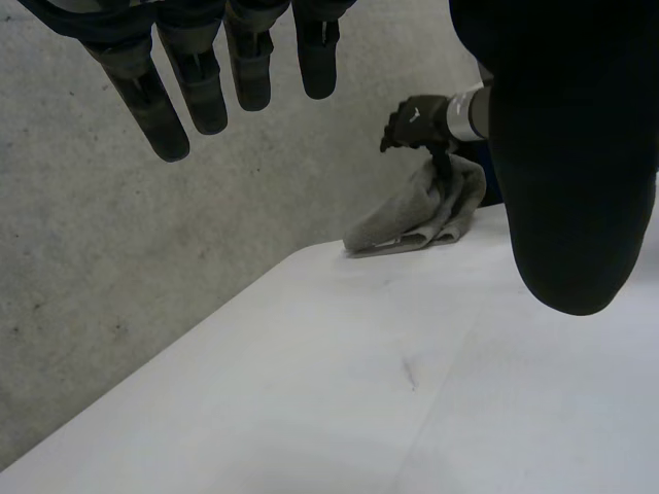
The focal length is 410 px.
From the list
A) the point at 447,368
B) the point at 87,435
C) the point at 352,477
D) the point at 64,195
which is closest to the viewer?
the point at 352,477

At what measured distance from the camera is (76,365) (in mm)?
605

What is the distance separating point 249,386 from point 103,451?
0.600ft

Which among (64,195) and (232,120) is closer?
(64,195)

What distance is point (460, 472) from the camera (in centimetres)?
24.8

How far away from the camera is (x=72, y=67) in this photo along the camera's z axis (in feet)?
2.159

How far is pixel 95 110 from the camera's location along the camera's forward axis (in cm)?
67.5

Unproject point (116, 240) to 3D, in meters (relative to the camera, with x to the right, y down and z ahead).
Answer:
(-0.358, -0.017, 0.674)

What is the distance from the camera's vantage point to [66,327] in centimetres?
60.3

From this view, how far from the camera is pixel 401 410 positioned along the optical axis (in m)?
0.319

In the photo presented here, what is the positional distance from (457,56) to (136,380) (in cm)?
199.9

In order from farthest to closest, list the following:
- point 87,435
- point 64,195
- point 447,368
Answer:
point 64,195
point 87,435
point 447,368

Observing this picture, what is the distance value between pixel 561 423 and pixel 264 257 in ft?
2.370

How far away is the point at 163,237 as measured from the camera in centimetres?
73.4

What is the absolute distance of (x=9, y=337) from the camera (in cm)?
55.1

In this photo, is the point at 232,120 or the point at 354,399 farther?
the point at 232,120

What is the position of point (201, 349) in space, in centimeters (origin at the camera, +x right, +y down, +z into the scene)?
(-20.0, 15.3, 62.4)

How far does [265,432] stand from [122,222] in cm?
48.6

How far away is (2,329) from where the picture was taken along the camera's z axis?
1.794 ft

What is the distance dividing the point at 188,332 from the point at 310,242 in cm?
39.3

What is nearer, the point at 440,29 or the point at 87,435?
the point at 87,435

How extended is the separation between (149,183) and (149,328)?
0.259 meters

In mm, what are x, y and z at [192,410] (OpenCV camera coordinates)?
(-156, 180, 453)
